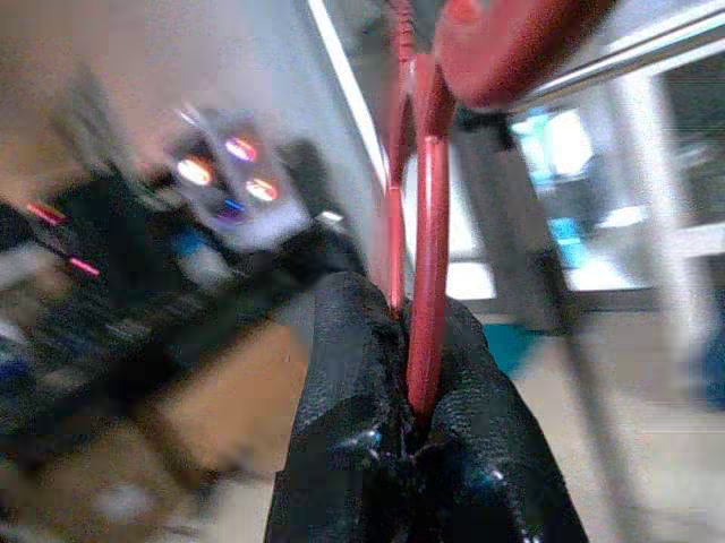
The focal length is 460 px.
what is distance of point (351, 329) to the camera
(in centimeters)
It's about 7.1 centimeters away.

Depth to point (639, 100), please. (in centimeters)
It's roughly 86.7 centimeters from the lens.

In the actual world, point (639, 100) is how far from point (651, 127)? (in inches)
Best guess: 2.3 inches.

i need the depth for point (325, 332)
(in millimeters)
Looks like 74 millimeters.

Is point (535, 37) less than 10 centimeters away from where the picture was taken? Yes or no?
yes

